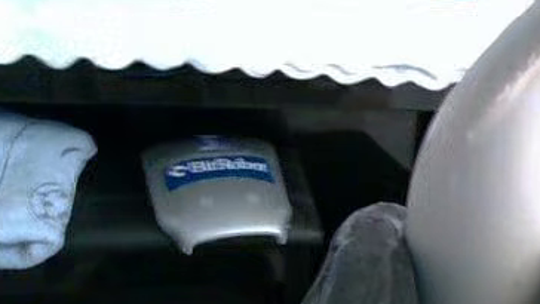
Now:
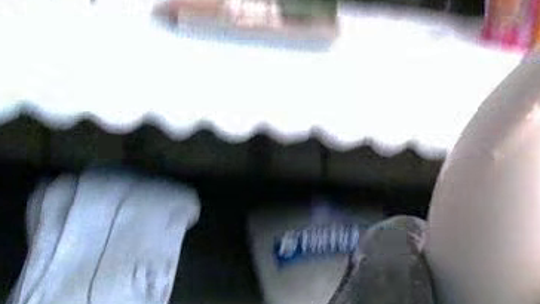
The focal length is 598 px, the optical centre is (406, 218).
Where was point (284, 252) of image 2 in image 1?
[173, 178]
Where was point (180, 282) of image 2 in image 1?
[78, 209]
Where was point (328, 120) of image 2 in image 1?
[200, 53]
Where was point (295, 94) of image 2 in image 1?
[166, 27]
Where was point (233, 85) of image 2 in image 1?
[107, 21]
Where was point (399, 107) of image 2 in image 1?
[264, 37]
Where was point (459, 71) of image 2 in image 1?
[316, 3]
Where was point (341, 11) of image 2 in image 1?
out of view
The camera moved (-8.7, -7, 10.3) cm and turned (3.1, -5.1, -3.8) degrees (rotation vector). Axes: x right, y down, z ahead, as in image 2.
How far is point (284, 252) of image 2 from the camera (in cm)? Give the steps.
In image 1: (173, 178)
Lens distortion: small
Without the rotation = (173, 178) rotated by (-3.1, 5.1, 3.8) degrees = (235, 198)
Shift in y = 198 - 252 = -54 px
Pixels from centre = 198 - 218 = -20 px
Depth = (focal length * move down - pixels from centre * move ahead) / shift = (598 * (-7) - (-20) * 10.3) / (-54) = (-4186 - (-206)) / (-54) = -3980 / (-54) = 73.7 cm
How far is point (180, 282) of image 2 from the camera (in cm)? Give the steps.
In image 1: (78, 209)
Lens distortion: small
Without the rotation = (78, 209) rotated by (-3.1, 5.1, 3.8) degrees = (144, 222)
Shift in y = 222 - 282 = -60 px
Pixels from centre = 222 - 218 = 4 px
Depth = (focal length * move down - pixels from centre * move ahead) / shift = (598 * (-7) - 4 * 10.3) / (-60) = (-4186 - 41.2) / (-60) = -4227.2 / (-60) = 70.5 cm
